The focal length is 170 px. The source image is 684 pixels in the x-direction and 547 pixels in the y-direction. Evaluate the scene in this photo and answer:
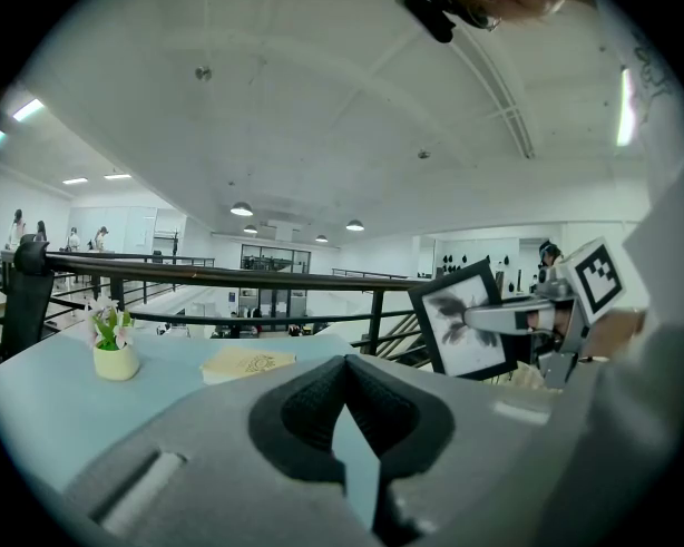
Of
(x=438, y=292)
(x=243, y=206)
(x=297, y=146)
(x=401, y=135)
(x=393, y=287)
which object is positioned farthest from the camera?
(x=243, y=206)

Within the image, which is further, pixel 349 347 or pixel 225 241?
pixel 225 241

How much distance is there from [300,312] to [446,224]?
20.825 ft

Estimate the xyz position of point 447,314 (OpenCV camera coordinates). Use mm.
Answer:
(132, 52, 187)

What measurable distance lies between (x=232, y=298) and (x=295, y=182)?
16.651 feet

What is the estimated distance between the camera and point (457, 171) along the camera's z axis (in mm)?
2972

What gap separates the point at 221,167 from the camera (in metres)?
2.886

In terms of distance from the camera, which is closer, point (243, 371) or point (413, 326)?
point (243, 371)

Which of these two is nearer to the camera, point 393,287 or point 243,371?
point 243,371

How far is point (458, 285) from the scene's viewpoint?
187mm

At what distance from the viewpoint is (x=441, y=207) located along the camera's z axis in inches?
137.78

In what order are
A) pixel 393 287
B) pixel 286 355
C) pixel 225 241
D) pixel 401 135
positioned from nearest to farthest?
pixel 286 355, pixel 393 287, pixel 401 135, pixel 225 241

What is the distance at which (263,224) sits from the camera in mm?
5466

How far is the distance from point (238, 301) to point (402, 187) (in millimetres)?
7061

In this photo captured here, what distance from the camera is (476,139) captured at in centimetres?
198.4

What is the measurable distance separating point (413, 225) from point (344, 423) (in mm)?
4640

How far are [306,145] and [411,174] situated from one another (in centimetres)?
237.1

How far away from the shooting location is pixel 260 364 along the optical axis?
37.6 centimetres

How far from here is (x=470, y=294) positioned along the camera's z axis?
0.178 meters

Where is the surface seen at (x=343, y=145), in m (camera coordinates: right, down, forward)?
(0.023, -2.490, 2.805)

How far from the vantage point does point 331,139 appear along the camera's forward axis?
2.673 meters

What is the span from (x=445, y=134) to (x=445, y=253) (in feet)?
12.529

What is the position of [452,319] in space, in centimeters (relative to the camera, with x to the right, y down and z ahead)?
(13.8, 5.7, 18.3)
